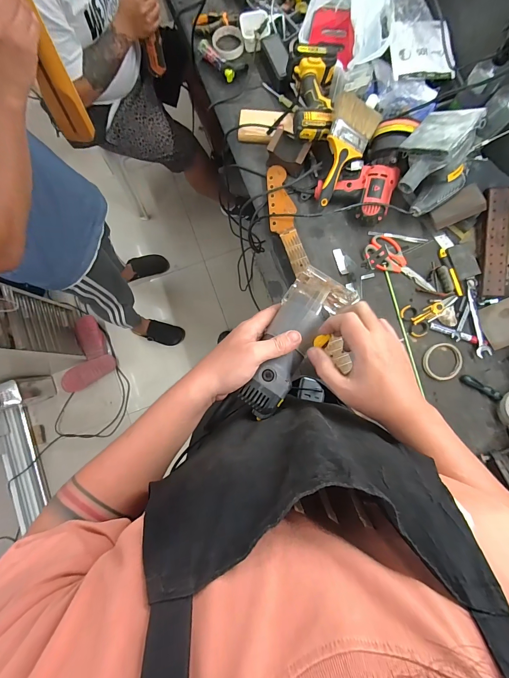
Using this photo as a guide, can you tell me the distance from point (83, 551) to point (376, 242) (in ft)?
2.550

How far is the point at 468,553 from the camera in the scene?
0.207 m

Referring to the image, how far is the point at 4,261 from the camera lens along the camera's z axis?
0.528 meters

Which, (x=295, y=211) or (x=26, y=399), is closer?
(x=295, y=211)

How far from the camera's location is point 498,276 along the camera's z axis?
0.707m

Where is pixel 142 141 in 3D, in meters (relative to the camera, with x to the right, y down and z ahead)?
(-0.389, -0.689, 1.060)

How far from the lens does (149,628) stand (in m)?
0.158

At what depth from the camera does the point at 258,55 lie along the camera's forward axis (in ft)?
2.678

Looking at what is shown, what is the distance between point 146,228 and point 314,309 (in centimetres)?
144.8

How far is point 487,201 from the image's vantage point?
690mm

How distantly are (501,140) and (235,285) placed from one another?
107.5 centimetres

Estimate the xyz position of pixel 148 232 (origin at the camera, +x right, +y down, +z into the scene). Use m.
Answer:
(-0.553, -0.558, 1.592)

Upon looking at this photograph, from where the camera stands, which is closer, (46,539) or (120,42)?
(46,539)

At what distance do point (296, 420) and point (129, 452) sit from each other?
200 millimetres

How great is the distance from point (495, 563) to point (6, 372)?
162.8 cm

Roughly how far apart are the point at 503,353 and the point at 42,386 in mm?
1767

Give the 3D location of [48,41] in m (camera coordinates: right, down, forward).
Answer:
(-0.321, -0.463, 0.474)

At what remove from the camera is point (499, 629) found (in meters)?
0.169

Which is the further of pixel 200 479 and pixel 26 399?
pixel 26 399

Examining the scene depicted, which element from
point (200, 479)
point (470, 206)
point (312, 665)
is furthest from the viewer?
point (470, 206)

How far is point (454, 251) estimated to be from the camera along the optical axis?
0.728 meters

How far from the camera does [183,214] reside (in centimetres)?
156.3

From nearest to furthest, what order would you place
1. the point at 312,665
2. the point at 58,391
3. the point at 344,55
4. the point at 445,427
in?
the point at 312,665, the point at 445,427, the point at 344,55, the point at 58,391
